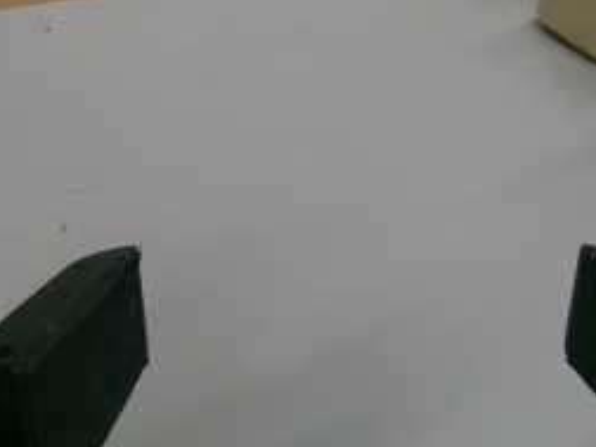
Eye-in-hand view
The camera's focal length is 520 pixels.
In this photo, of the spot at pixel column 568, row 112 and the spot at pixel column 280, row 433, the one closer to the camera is the spot at pixel column 280, row 433.
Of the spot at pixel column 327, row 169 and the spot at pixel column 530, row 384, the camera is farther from the spot at pixel column 327, row 169.
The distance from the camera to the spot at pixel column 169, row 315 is 0.188 m.
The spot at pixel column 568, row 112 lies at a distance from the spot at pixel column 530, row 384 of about 0.187 m.
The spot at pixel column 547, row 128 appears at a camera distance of 0.286 m.
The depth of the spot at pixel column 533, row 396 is 0.174 m.
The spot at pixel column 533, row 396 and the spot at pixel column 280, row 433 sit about 0.088 m from each other.
